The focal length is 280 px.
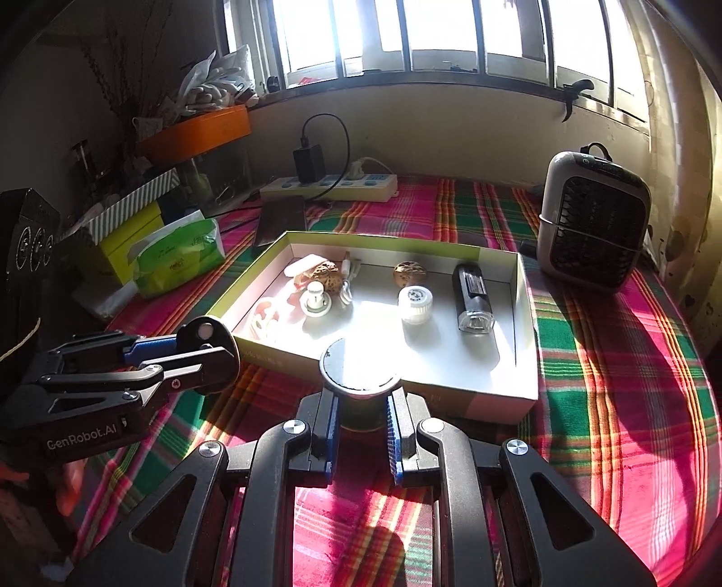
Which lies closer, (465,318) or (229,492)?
(229,492)

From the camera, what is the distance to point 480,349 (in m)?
0.194

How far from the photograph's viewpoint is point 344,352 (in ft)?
0.365

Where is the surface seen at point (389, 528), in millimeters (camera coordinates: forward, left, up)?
(114, -16, -122)

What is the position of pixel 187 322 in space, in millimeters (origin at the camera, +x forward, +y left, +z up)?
(260, 187, -21)

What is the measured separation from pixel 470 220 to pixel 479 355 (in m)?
0.232

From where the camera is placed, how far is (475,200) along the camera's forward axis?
403 millimetres

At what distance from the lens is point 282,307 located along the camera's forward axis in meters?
0.254

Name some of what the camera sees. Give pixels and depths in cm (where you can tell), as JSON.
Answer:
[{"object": "silver lid", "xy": [359, 368], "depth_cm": 10.5}, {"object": "small grey heater", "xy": [594, 222]}]

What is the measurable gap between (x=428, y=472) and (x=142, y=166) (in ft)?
2.317

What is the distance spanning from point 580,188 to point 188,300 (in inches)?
16.78

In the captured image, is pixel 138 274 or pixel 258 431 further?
pixel 138 274

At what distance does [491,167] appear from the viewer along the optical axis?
0.446 metres

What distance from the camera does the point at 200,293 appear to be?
0.294 m

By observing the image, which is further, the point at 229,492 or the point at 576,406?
the point at 576,406

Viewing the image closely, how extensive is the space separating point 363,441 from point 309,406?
80 millimetres

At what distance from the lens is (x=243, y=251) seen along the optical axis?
352 millimetres

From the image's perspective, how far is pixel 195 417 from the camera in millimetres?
175
